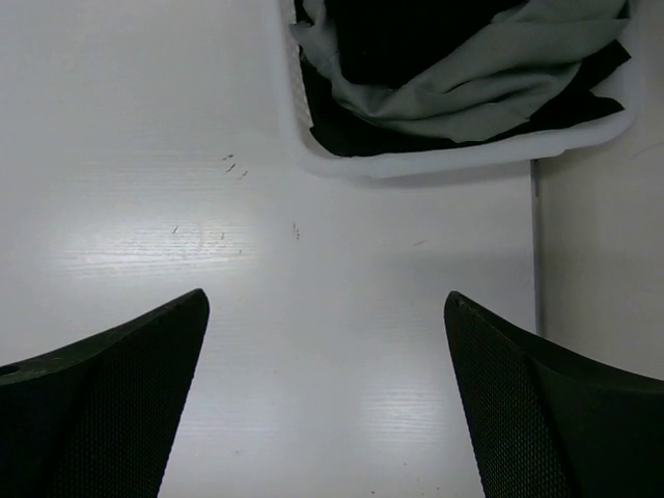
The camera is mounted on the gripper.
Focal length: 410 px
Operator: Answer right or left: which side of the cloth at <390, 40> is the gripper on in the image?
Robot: left
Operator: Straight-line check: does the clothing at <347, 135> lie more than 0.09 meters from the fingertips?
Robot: Yep
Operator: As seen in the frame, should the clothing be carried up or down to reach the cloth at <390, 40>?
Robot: up
